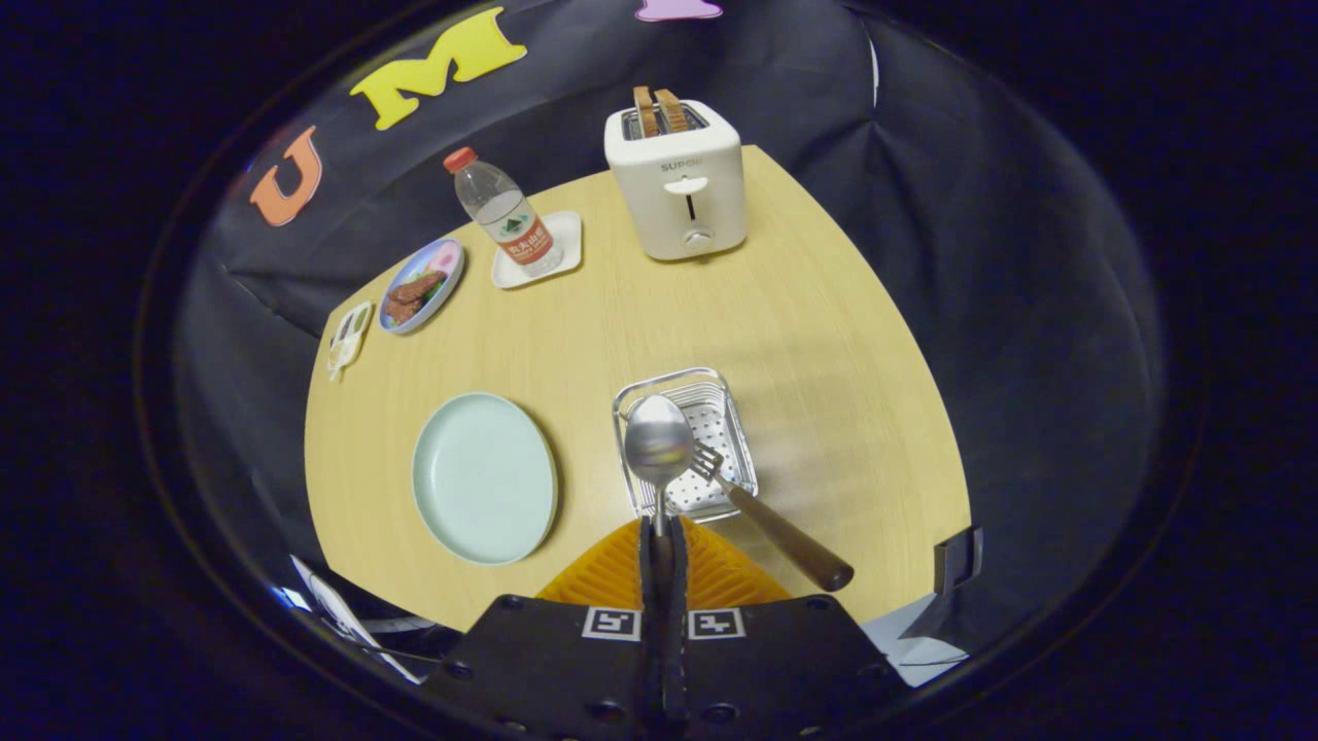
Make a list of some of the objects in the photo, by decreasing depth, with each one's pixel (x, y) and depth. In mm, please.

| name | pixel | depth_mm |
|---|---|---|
| white square plate | [564, 227] | 415 |
| light green plate | [485, 478] | 292 |
| metal wire basket | [702, 394] | 288 |
| plastic water bottle | [484, 190] | 236 |
| white toaster | [683, 191] | 235 |

